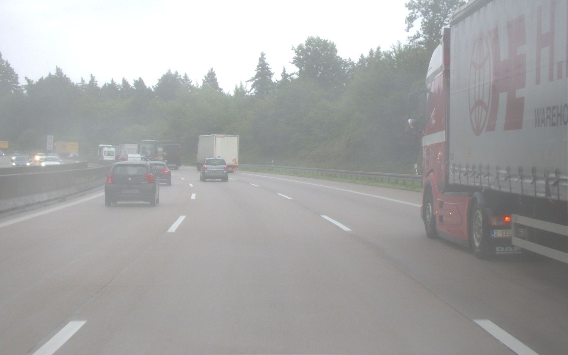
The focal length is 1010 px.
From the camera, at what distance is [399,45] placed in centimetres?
7602

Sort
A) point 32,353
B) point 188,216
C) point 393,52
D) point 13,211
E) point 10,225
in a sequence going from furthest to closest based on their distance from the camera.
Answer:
point 393,52, point 13,211, point 188,216, point 10,225, point 32,353

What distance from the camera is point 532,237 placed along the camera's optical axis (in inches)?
551

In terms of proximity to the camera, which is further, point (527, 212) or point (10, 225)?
point (10, 225)

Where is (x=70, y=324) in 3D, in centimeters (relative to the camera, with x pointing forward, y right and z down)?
(939, -196, 138)

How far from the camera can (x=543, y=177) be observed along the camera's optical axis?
1207cm

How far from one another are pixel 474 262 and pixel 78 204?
20212mm

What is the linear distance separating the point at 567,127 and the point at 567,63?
73cm

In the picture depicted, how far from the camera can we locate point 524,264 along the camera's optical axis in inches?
554

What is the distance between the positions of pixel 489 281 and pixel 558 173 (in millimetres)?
2965

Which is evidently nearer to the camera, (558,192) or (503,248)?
(558,192)

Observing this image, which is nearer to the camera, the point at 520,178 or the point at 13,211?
the point at 520,178

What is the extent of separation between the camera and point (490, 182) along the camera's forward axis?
14.3 meters

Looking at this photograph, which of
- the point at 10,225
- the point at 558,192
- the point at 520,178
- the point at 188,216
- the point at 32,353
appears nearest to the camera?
the point at 32,353

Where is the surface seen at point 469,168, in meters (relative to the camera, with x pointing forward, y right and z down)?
(16.20, 3.00, -0.08)

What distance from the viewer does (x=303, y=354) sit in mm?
7915

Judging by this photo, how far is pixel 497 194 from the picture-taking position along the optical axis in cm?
1588

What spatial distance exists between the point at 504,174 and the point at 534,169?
1831mm

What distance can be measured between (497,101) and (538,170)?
7.31 ft

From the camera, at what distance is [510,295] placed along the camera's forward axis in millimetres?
11327

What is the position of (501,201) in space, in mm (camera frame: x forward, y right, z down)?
(14219, 3084, 386)

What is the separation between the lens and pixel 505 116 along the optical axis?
14239mm

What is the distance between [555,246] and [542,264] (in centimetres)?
32
